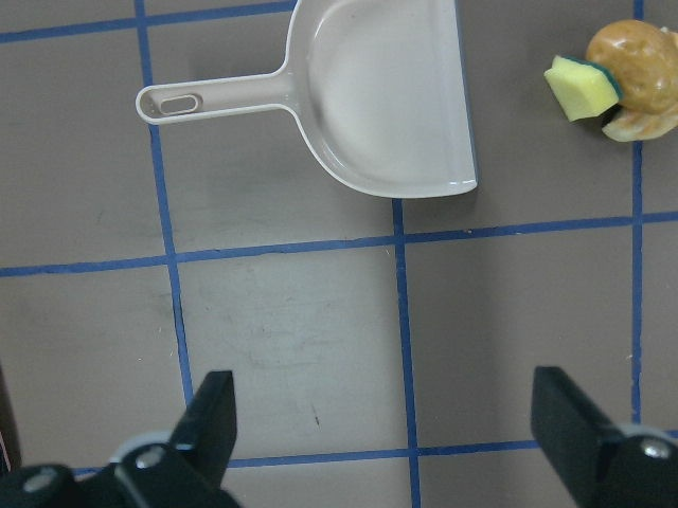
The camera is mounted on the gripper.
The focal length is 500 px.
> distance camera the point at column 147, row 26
486 mm
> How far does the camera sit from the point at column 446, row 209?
501 mm
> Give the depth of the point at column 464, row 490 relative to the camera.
544 mm
